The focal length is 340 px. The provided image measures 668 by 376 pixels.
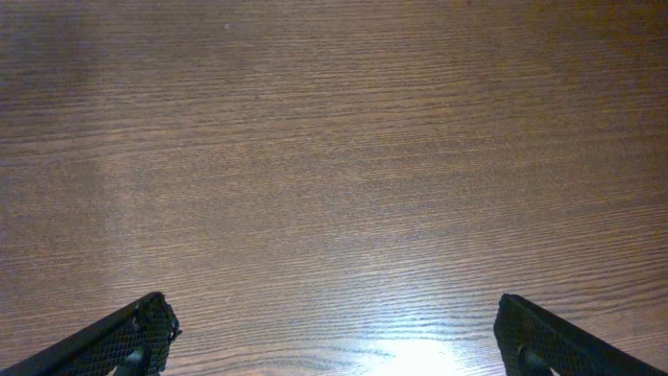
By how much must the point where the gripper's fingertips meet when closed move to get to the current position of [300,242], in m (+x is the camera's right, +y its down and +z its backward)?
(-0.022, 0.006, -0.150)

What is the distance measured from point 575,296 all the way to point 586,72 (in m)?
0.187

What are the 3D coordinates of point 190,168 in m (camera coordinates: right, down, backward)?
(-0.097, -0.013, -0.234)

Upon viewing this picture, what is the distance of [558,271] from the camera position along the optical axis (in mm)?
277

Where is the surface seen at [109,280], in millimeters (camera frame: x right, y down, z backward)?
(-149, 63, -225)

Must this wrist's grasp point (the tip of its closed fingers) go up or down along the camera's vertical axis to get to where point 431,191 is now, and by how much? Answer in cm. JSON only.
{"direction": "up", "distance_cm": 3.1}

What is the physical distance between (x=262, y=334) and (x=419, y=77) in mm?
223

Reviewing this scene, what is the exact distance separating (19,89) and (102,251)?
11.8 centimetres

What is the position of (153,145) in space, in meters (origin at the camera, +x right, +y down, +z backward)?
(-0.121, -0.028, -0.230)

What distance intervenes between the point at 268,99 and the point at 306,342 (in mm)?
177

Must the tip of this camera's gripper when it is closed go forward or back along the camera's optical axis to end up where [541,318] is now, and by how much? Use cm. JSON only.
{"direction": "back", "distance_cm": 1.9}

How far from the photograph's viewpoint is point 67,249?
222 mm

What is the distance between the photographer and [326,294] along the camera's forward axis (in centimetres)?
24.8

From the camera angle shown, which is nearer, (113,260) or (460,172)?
(113,260)

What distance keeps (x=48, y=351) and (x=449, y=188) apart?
24.9 cm

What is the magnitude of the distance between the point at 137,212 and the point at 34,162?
0.233 feet

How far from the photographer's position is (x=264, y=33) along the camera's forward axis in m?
0.242

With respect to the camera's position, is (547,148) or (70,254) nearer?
(70,254)

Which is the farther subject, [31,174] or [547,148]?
[547,148]

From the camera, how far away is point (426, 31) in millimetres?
261

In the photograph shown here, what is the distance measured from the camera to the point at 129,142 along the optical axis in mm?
228

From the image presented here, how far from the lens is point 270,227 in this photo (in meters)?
0.242

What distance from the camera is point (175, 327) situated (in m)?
0.232

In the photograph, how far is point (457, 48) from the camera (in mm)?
265

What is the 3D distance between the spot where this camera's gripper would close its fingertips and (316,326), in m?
0.166
